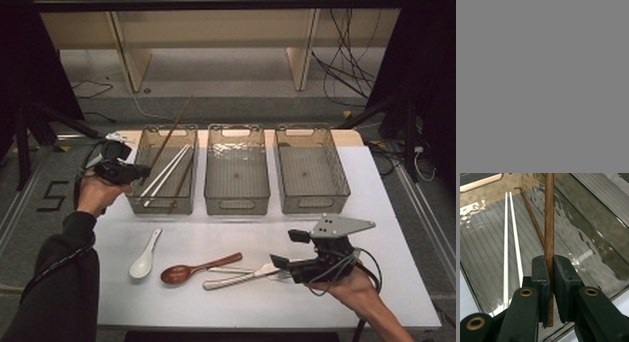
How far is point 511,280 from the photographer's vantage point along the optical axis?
22.0 cm

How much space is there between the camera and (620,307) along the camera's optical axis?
22.4cm

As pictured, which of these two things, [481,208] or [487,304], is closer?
[487,304]

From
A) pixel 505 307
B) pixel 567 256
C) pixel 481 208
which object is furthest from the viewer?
pixel 481 208

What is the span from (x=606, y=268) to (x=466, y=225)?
0.244 m

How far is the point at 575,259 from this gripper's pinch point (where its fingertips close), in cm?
14.1

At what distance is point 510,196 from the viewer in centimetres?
29.2

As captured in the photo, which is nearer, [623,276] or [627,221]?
[623,276]

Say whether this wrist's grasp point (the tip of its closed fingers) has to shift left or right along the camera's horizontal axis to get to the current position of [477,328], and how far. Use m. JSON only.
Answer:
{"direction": "left", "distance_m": 0.027}

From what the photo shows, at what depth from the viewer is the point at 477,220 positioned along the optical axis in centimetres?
26.1

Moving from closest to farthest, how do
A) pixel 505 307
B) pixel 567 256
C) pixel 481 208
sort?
pixel 505 307
pixel 567 256
pixel 481 208

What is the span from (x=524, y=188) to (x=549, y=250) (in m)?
0.254

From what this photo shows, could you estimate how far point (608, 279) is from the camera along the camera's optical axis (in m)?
0.241

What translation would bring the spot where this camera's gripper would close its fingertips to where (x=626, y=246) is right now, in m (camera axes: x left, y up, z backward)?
(-0.102, 0.023, -0.088)

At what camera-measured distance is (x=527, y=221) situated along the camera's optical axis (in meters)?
0.271

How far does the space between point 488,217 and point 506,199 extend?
2.01 inches

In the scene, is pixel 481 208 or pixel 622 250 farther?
pixel 481 208

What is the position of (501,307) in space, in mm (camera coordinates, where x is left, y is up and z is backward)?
(58, -67, -203)

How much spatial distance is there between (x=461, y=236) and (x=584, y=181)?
0.274 m

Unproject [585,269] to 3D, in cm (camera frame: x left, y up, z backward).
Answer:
(-6.4, -1.9, -24.3)

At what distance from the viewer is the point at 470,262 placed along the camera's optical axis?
0.226m

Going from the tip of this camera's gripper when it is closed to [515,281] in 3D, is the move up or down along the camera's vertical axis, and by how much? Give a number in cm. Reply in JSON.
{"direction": "down", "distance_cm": 2.8}

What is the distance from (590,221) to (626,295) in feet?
0.404

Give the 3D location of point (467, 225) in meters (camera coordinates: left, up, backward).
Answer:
(0.132, 0.055, -0.254)

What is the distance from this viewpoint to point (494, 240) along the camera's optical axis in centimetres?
24.7

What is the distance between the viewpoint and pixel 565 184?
247 mm

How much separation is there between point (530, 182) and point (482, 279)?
21.1 cm
